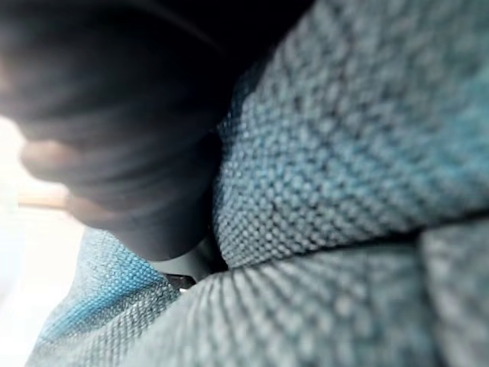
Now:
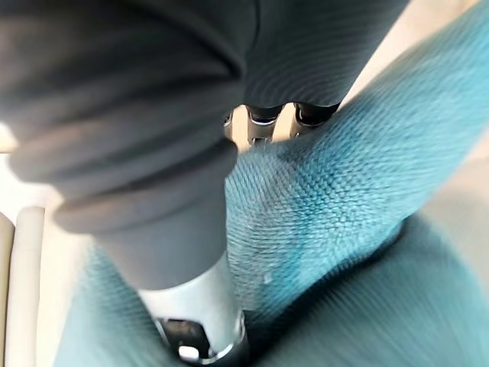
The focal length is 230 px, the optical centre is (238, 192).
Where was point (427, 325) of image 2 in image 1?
out of view
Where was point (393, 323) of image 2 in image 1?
out of view
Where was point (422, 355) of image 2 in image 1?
out of view
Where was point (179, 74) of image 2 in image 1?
on the gripper
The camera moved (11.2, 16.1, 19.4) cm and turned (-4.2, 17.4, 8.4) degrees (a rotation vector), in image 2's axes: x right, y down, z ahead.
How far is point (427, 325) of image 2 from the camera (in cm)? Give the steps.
Match in image 1: out of view, so can't triangulate
Estimated depth ≈ 8.0 cm
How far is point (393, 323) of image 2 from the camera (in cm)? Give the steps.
Match in image 1: out of view, so can't triangulate
Estimated depth ≈ 7.9 cm
